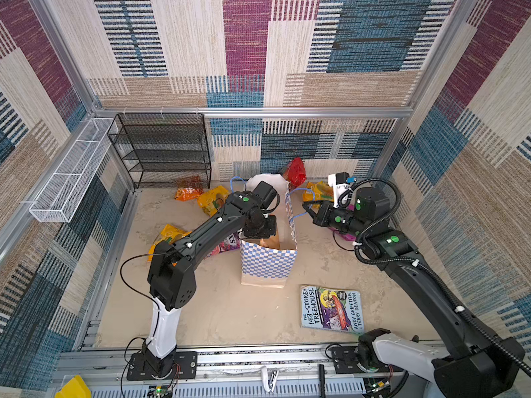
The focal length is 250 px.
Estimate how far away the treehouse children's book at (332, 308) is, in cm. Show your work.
Physical size ~ 19.8 cm
Endpoints: (301, 306), (362, 311)
Size in the image = sqrt((362 - 301)**2 + (311 - 306)**2) = 61 px
Distance from the camera = focal length * physical size / size in the image = 250 * 19.8 / 61 = 81.1 cm
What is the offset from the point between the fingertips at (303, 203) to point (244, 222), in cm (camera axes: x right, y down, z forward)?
-17.2, 4.9, -10.5
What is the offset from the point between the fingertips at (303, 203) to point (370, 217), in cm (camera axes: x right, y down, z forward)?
10.3, 3.3, -18.3
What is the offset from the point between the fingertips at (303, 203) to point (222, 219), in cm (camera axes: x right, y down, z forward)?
-22.4, 3.9, -15.3
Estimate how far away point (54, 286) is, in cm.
75.3
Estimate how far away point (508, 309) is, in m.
0.641
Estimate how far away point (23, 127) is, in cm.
65.5
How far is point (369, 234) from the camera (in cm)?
55.3
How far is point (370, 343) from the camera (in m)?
0.656
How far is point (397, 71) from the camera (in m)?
0.885
